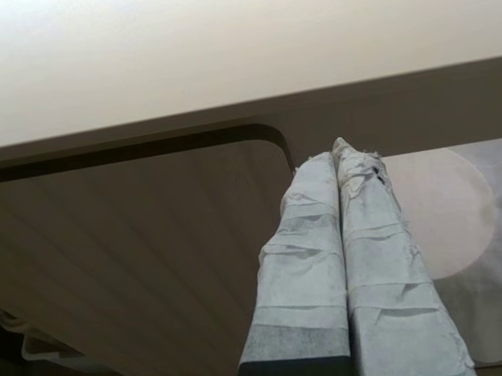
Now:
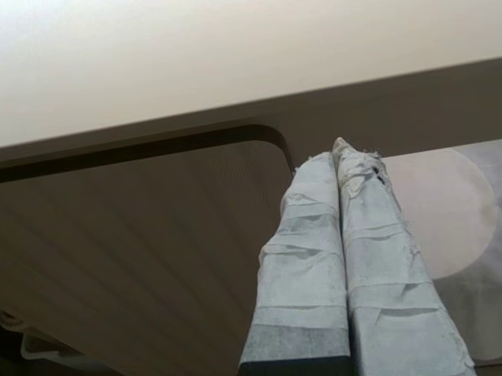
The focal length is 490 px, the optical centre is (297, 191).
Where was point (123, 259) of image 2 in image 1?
[124, 259]
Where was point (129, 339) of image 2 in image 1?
[129, 340]
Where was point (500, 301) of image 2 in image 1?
[499, 302]
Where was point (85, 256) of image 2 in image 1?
[87, 256]
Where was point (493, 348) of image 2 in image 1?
[495, 350]
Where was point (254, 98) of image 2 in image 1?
[254, 97]
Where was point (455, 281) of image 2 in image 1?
[455, 281]
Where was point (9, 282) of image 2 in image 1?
[10, 282]
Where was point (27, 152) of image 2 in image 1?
[30, 152]
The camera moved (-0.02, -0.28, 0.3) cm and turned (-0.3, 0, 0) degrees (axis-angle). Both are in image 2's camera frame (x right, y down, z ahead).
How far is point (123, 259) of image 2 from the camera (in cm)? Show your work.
Match in image 1: (124, 259)
Lens distortion: small
With the camera's turn undone = (124, 259) rotated by (0.3, 0, 0) degrees = (124, 256)
Shift in y = 256 - 259 = -3 px, too small to triangulate
Depth: about 48.4 cm
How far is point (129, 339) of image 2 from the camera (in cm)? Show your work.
Match in image 1: (129, 340)
Lens distortion: small
With the camera's turn undone = (129, 340) rotated by (0.3, 0, 0) degrees = (129, 337)
Shift in y = 337 - 339 = -2 px, too small to triangulate
Depth: about 69.4 cm
